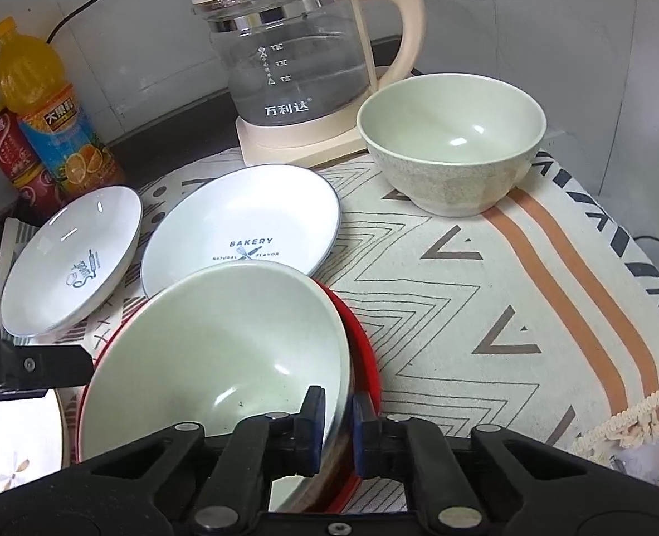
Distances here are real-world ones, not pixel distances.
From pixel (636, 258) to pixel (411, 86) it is 24 centimeters.
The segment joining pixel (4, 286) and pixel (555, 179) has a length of 57 centimeters.
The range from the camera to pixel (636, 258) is 26 centimeters.
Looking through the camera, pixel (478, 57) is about 57 centimeters away.
